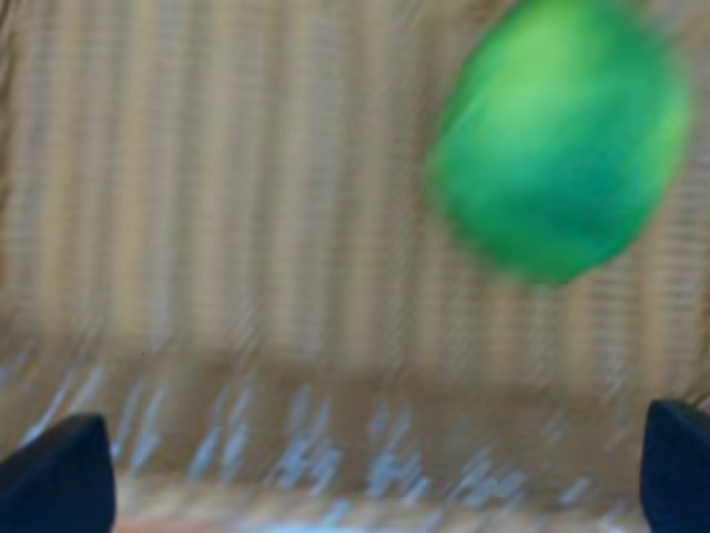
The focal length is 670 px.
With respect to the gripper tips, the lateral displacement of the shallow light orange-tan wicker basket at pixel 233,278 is 0.046 metres to the left.
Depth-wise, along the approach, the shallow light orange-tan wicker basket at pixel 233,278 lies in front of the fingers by 0.118 metres.
